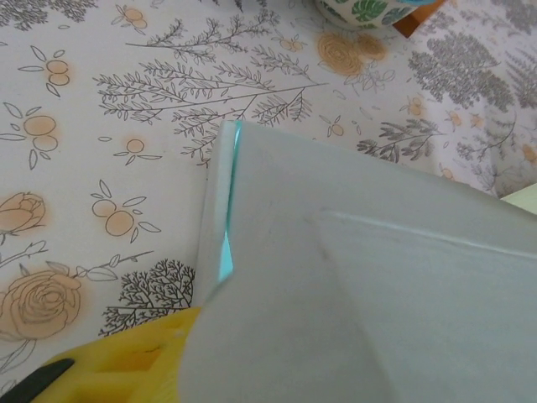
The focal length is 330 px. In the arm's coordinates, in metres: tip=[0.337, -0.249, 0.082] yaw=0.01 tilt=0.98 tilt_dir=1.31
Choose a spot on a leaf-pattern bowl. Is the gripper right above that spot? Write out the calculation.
Leaf-pattern bowl: at (349, 14)
Going straight down, the gripper lands at: (223, 340)
Gap right in the picture ≈ 0.074 m
Gap up in the picture ≈ 0.227 m
Picture right, in the arm's axes = (cos(yaw), sin(yaw)) = (cos(0.01), sin(0.01)) = (1.000, 0.010)
Picture up, in the arm's axes = (-sin(yaw), cos(yaw)) = (-0.010, 1.000)
Move = gap right · picture right + gap up · picture up = 0.074 · (1.000, 0.010) + 0.227 · (-0.010, 1.000) = (0.072, 0.228) m
New position = tip + move = (0.337, -0.249) + (0.072, 0.228) = (0.409, -0.021) m
Distance to move = √(0.072² + 0.228²) = 0.239 m
Lined up (within 0.02 m)? 0.239 ≥ 0.02, so no
